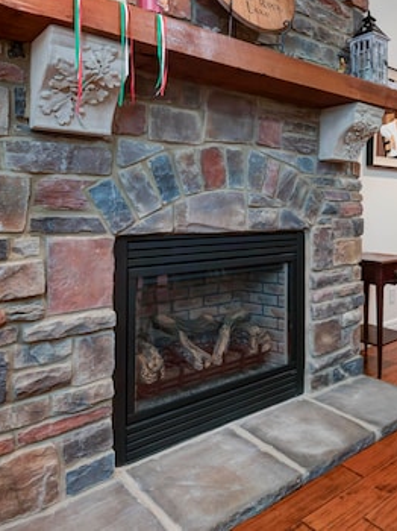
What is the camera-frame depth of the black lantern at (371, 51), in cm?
224.2
